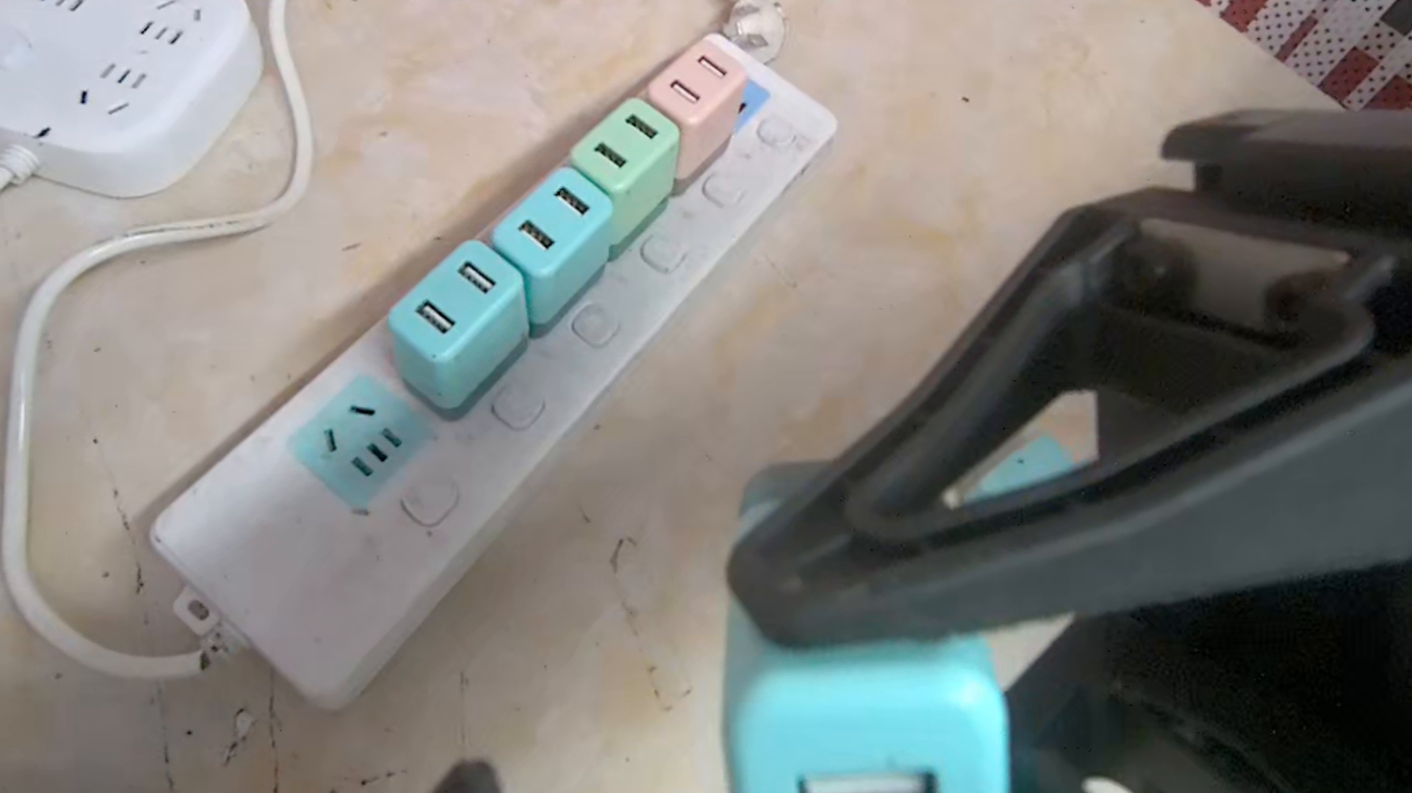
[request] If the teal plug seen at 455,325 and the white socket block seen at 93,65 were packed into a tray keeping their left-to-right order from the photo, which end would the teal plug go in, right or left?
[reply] right
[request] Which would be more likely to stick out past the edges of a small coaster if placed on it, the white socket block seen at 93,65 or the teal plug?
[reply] the white socket block
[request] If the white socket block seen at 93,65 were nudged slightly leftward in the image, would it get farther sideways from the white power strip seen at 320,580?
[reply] yes
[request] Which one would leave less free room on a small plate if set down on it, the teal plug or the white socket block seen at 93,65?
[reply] the white socket block
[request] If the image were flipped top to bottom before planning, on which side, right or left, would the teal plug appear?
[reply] left
